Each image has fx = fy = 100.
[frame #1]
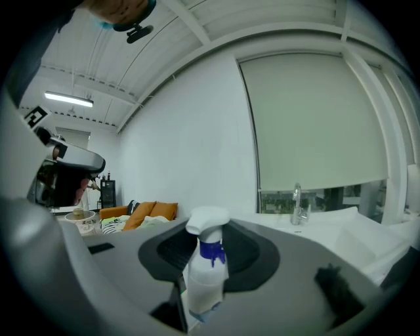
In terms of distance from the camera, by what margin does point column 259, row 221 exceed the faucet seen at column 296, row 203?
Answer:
4.5 in
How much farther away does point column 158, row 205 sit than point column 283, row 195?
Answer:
13.5 in
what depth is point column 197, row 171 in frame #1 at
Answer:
33.8 in
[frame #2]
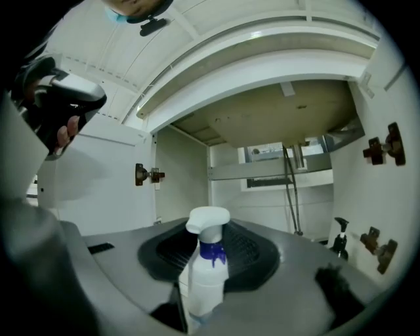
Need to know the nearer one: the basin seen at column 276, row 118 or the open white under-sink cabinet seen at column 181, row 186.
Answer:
the basin
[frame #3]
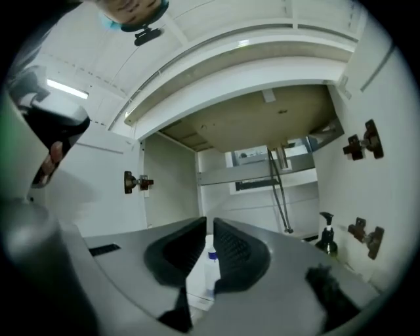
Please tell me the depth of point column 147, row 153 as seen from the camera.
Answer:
12.4 in
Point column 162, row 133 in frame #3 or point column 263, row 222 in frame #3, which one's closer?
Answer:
point column 162, row 133 in frame #3
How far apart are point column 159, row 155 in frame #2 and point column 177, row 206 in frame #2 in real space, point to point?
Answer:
8.3 in
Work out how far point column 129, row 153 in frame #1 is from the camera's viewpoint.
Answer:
71.3 in
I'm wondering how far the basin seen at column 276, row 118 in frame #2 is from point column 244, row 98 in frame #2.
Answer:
4.1 in
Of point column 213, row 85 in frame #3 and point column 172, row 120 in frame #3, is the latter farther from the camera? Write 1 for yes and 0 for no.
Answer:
1
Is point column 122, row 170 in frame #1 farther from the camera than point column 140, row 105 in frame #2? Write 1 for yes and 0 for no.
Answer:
1
